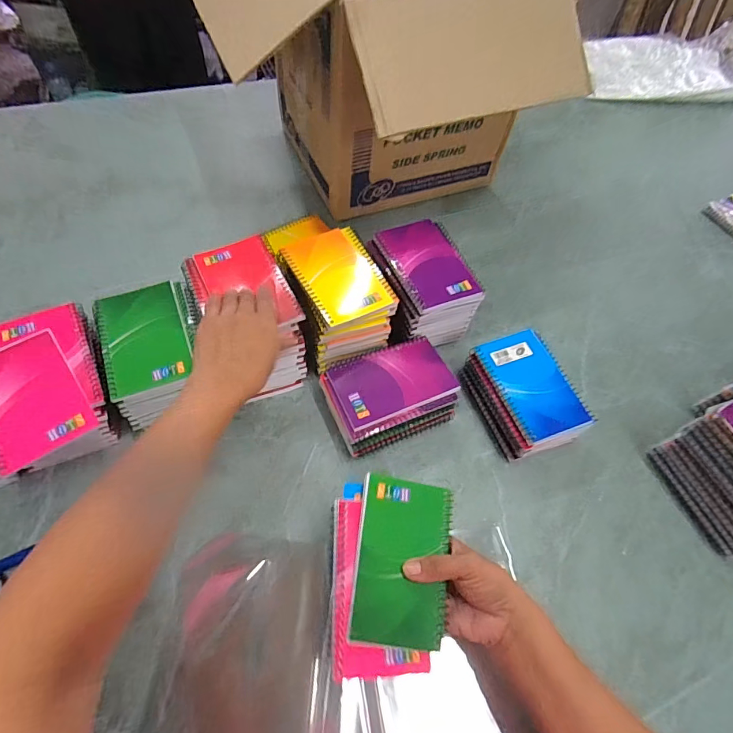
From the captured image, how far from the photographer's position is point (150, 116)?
0.82 metres

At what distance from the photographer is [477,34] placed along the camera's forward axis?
0.50 meters

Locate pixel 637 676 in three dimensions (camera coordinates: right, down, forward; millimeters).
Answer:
(256, 293, 407)

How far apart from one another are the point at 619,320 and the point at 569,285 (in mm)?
87

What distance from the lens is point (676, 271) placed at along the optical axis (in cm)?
69.7

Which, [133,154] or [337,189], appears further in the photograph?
[133,154]

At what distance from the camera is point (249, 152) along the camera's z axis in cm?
79.1

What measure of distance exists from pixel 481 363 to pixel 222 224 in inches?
18.44

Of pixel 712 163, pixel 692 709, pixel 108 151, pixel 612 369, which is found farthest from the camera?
pixel 712 163

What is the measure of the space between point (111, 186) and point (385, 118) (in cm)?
49.8

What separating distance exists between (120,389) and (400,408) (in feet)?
0.93

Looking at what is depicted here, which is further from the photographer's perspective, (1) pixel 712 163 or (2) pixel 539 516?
(1) pixel 712 163

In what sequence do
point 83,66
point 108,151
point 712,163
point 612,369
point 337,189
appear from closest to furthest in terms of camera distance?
point 612,369
point 337,189
point 108,151
point 712,163
point 83,66

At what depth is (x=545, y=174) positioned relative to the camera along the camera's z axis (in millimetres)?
821

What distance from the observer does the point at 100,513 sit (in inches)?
9.97

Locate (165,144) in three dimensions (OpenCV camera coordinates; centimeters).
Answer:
(-36.5, -40.2, 78.1)

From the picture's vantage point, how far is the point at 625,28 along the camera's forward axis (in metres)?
2.13

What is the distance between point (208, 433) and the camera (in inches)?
12.45

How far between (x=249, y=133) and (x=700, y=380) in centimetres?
85.4

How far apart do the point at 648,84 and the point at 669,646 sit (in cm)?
118.0

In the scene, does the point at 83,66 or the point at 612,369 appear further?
the point at 83,66

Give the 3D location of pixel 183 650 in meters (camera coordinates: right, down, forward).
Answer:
(-0.166, 0.258, 0.391)

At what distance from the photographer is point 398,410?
469 mm
